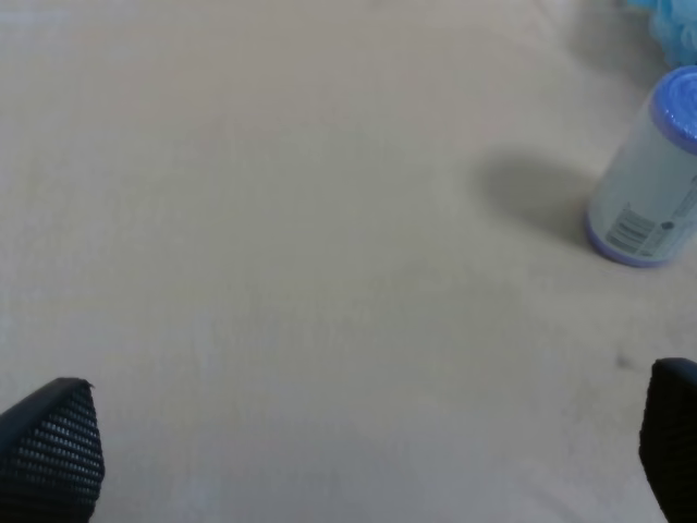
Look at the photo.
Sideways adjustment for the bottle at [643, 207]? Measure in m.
0.168 m right
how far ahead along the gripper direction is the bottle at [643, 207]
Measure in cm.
26.8 cm
